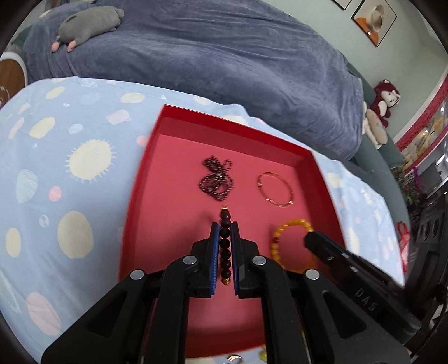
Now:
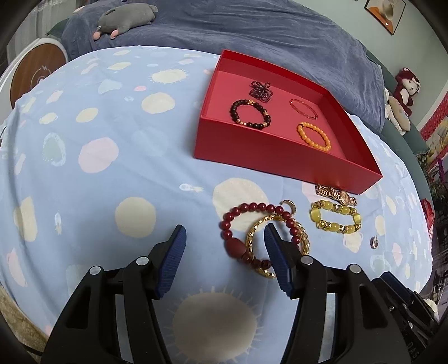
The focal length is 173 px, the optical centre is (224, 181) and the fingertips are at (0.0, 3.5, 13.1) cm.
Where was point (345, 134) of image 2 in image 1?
[323, 222]
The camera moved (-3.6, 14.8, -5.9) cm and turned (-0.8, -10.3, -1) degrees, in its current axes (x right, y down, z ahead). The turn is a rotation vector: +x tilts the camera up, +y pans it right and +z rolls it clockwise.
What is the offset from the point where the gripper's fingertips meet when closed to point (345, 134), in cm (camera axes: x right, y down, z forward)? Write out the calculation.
Match in image 1: (323, 222)
Lens distortion: too large to triangulate
Depth ≈ 23.9 cm
Right of the camera ≈ 21.3 cm
Down from the camera ≈ -8.3 cm
From the fingertips = (right, down, depth) − fingertips = (21.3, -8.3, 23.9) − (0.0, 3.5, 13.1) = (21.3, -11.8, 10.8) cm
If I closed now, would that point be between the fingertips? no
